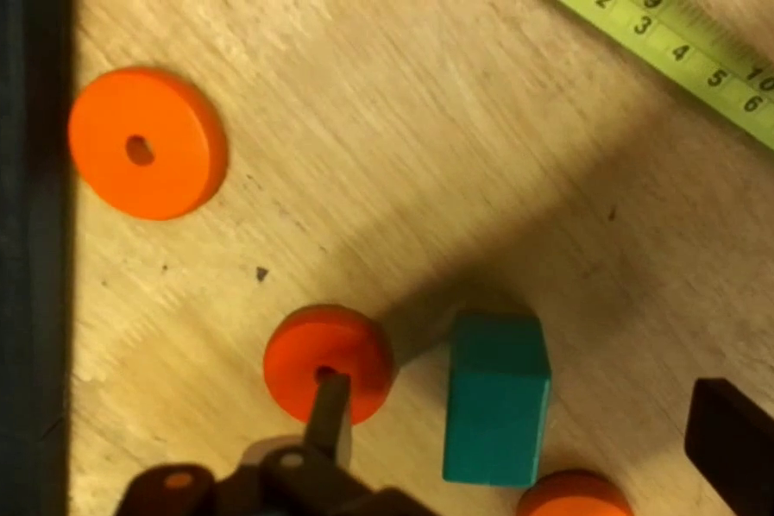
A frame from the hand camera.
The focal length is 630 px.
For my lab report, what is the width of the green cube at (495,423) in cm? From the image, the width of the green cube at (495,423) is estimated at 2 centimetres.
How far would I have to move to get from the measuring tape strip at (763,103) to the green cube at (495,423) in a straight line in cm? Measured point to point, the measuring tape strip at (763,103) and the green cube at (495,423) are 9 centimetres apart.
